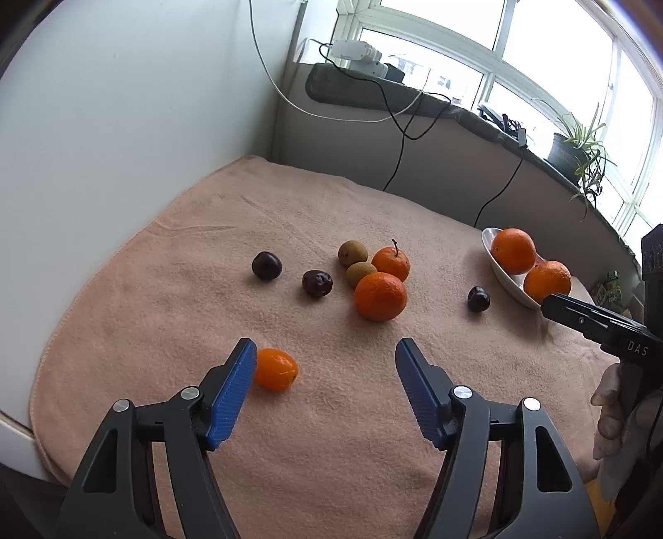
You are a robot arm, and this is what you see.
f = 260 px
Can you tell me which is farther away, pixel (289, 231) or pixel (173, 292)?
Pixel (289, 231)
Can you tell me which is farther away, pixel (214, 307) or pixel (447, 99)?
Pixel (447, 99)
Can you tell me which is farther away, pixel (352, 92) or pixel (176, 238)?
Pixel (352, 92)
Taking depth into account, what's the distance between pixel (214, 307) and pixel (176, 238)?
96 millimetres
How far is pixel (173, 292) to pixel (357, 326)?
145 millimetres
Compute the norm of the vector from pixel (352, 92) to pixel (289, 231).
357 millimetres
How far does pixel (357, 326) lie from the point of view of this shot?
191 millimetres
